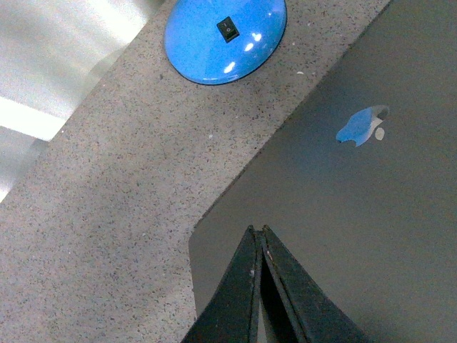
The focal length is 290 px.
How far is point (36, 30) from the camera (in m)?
0.316
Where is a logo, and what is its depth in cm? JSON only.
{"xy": [362, 128], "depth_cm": 23.7}
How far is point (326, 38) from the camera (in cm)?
27.5
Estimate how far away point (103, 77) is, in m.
0.362
